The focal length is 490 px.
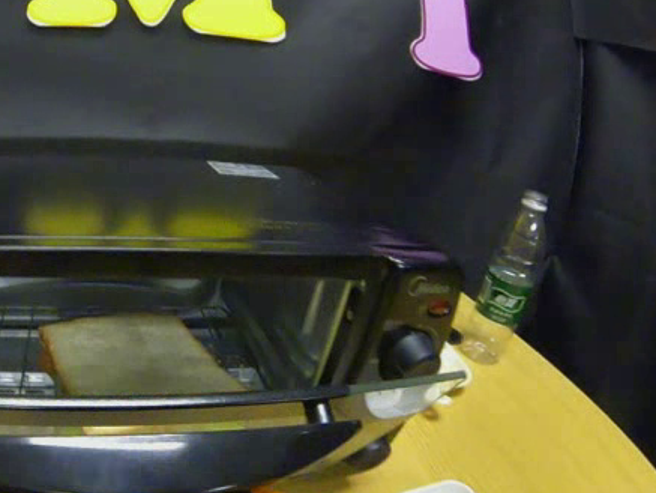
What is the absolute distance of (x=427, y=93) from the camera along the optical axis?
70.2cm

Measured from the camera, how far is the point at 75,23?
17.26 inches

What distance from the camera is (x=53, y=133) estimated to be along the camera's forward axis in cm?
45.8

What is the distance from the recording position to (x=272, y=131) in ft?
1.953

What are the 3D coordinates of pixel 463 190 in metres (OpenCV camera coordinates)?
(0.236, -0.107, 0.791)

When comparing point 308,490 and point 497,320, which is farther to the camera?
point 497,320

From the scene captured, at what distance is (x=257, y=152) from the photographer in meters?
0.591

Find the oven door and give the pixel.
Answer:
[99, 402]

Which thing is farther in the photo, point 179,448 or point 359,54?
point 359,54

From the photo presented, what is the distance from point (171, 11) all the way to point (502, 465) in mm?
621

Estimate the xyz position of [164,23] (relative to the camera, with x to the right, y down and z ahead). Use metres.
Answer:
(-0.162, -0.303, 0.490)

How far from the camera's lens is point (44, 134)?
453mm

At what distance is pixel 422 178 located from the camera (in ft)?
2.444

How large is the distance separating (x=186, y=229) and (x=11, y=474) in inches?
4.90

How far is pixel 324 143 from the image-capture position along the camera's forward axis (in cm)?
64.0

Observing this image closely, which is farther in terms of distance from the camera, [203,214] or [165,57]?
[165,57]

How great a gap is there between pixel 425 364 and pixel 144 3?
51.5 centimetres

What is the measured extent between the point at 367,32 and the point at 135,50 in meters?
0.323
